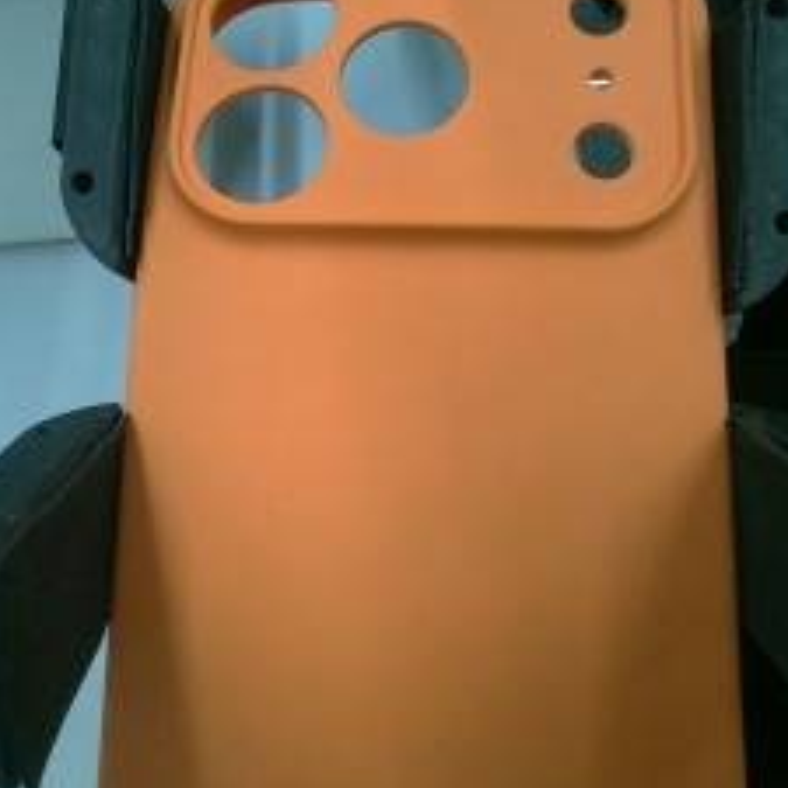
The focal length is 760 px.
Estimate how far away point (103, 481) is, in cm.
8.4
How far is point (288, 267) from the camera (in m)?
0.092
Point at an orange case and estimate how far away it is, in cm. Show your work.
Position in the image: (425, 639)
Edge pixels: (131, 402), (723, 402)
Size in the image = 723 - 131 = 592 px
Physical size ≈ 6.9 cm
Distance = focal length * physical size / size in the image = 760 * 6.9 / 592 = 8.9 cm
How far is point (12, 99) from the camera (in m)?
0.190
